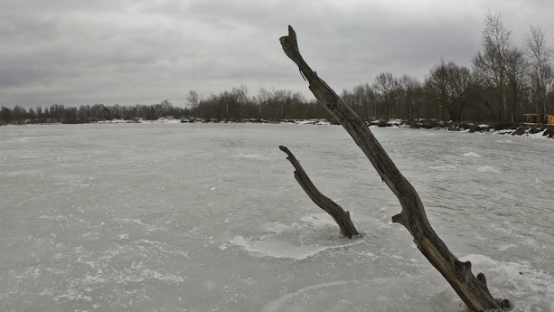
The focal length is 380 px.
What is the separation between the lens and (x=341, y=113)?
3.69 m

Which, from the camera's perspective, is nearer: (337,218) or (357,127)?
(357,127)

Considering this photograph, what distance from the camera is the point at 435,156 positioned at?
712 inches

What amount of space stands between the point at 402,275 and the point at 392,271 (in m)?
0.14

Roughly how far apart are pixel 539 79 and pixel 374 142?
61353 mm

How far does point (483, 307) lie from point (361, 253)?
1876 millimetres

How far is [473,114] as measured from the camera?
66.7 m

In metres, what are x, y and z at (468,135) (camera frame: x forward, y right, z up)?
(37.39, 18.16, 1.98)

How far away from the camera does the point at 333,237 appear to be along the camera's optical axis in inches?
245

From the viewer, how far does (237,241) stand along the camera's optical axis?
5.99 metres

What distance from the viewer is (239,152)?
19029mm

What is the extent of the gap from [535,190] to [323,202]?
7117 mm

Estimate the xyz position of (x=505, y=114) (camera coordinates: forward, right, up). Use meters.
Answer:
(55.40, 31.96, 5.84)

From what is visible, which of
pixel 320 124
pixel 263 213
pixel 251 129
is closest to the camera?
pixel 263 213

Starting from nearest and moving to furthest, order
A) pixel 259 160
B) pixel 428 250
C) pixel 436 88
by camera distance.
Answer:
pixel 428 250, pixel 259 160, pixel 436 88

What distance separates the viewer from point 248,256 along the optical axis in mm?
5408

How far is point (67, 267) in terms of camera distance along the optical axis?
4.84 m

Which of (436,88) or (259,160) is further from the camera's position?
(436,88)

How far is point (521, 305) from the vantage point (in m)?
4.03

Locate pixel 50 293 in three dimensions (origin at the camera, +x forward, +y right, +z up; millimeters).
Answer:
(4145, -2553, -1546)

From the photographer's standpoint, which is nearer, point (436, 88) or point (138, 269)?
point (138, 269)

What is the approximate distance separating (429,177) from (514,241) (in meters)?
6.21

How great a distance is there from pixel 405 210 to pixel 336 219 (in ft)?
8.46
